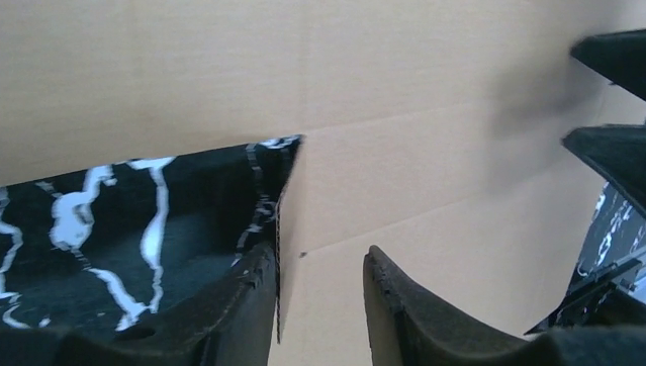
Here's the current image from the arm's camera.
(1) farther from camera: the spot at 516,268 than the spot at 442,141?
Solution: yes
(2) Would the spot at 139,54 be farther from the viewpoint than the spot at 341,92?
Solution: no
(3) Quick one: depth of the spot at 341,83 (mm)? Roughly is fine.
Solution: 177
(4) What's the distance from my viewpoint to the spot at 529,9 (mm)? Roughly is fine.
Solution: 224
